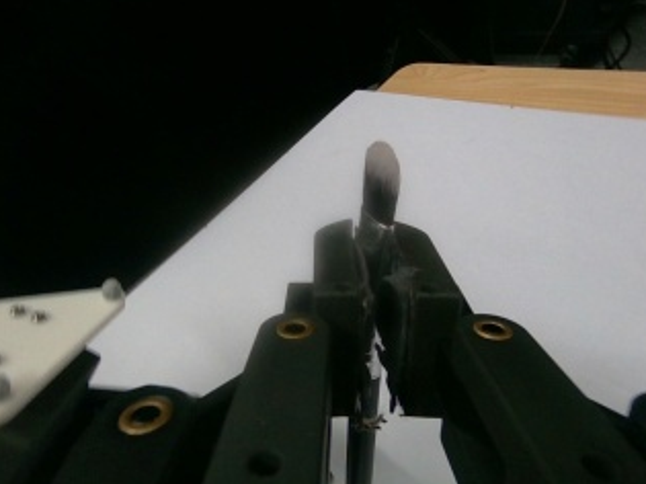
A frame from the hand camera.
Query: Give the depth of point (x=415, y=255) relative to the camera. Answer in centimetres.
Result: roughly 8.7 cm
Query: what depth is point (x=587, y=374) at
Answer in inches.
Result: roughly 9.1 in
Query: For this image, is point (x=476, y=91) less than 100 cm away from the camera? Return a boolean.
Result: true
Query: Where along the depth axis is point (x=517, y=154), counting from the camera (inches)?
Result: roughly 14.2 in
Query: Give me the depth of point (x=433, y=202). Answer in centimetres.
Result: roughly 35.9 cm
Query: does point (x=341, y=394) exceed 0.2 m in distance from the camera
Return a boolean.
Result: false
